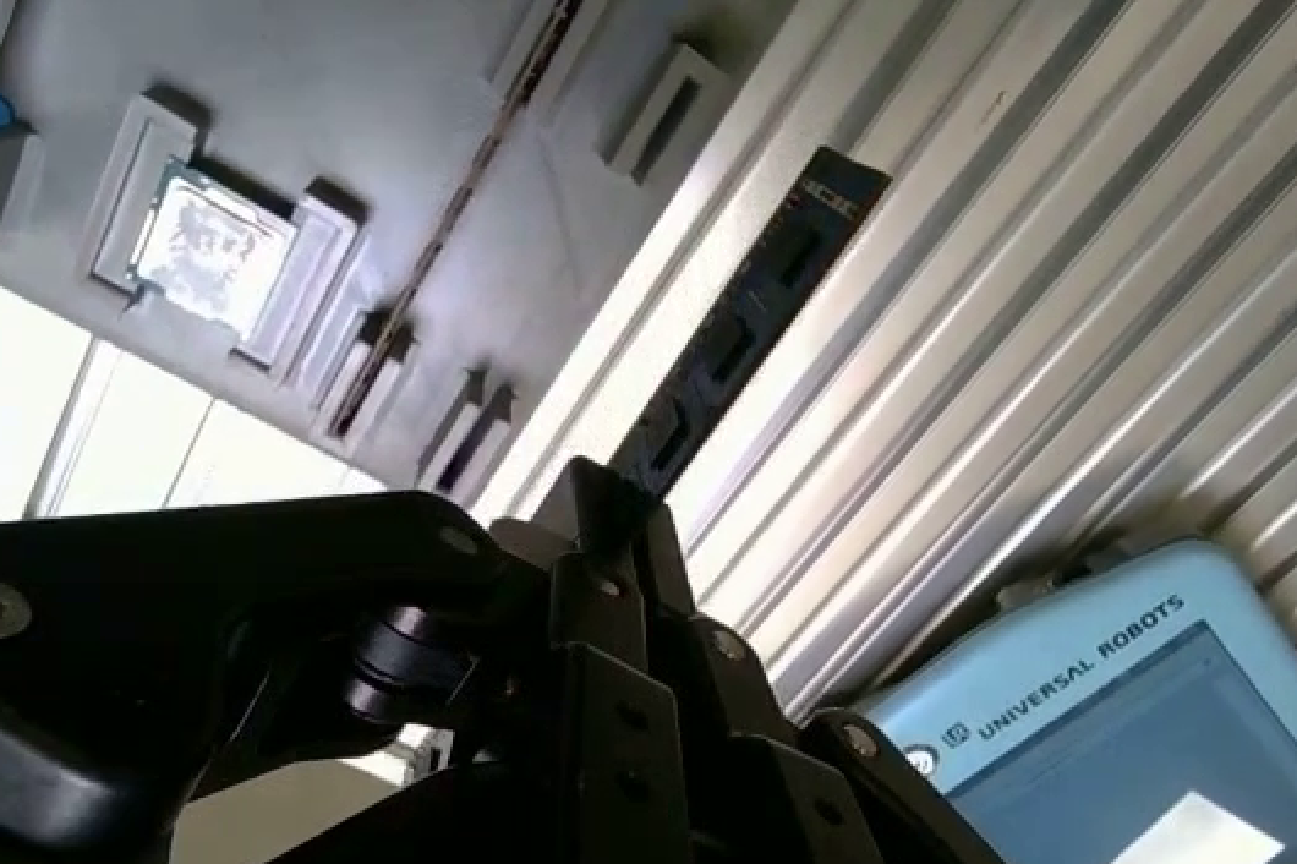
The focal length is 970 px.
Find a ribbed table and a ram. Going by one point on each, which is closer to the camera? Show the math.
Ribbed table: at (1036, 297), depth ≈ 30.1 cm
Ram: at (747, 307), depth ≈ 13.7 cm
Depths: 13.7 < 30.1
Answer: ram
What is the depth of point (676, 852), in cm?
7.5
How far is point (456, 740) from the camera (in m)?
0.109
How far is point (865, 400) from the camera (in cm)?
31.6
